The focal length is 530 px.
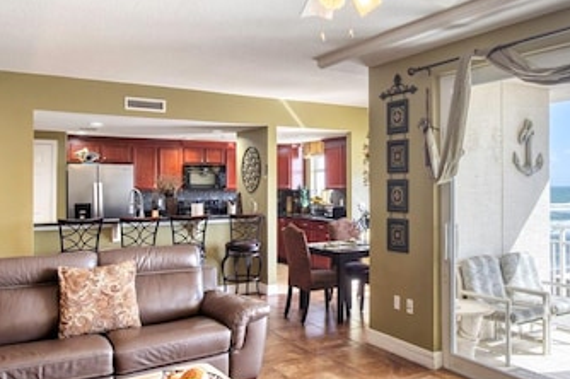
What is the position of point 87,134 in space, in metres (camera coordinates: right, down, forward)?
(-3.36, -0.97, 9.84)

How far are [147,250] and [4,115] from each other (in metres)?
2.49

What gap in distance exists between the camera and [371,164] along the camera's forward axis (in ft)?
15.8

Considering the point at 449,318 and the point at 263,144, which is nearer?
the point at 449,318

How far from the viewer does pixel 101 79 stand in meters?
6.13

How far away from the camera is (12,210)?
568 centimetres

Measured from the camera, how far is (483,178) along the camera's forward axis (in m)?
3.95

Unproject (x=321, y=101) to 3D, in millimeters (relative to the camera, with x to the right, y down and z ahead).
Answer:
(557, -1259, 7524)

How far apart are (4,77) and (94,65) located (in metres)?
0.98

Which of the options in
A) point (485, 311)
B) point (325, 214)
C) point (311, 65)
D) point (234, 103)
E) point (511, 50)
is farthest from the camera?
point (325, 214)

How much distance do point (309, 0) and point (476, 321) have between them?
278 cm

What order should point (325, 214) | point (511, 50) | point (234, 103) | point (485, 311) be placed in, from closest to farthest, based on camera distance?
point (511, 50)
point (485, 311)
point (234, 103)
point (325, 214)

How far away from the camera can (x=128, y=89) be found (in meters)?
6.33

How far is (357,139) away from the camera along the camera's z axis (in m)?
8.01

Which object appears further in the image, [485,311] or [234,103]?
[234,103]

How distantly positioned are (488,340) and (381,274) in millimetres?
1155

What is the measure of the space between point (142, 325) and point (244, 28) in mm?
2319

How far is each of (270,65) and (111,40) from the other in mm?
1460

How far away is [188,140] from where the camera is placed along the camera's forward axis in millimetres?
11049

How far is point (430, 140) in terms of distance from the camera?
4052mm

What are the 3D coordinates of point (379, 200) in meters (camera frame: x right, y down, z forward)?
(0.87, 0.10, 4.70)

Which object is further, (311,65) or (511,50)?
(311,65)

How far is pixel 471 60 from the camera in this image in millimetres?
3646
